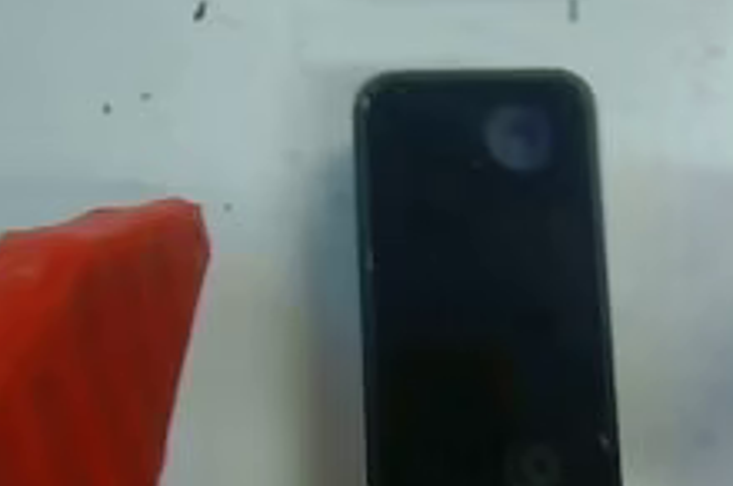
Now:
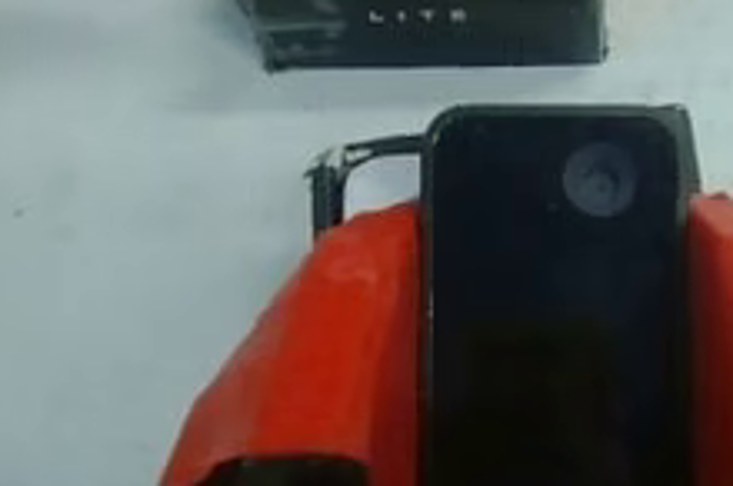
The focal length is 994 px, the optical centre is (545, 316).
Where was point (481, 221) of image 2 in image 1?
moved
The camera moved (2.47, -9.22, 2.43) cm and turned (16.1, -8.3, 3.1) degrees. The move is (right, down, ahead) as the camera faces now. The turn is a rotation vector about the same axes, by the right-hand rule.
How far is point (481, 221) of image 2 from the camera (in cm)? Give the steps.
In image 1: it moved, so can't triangulate
Depth by eye ~ 11.0 cm
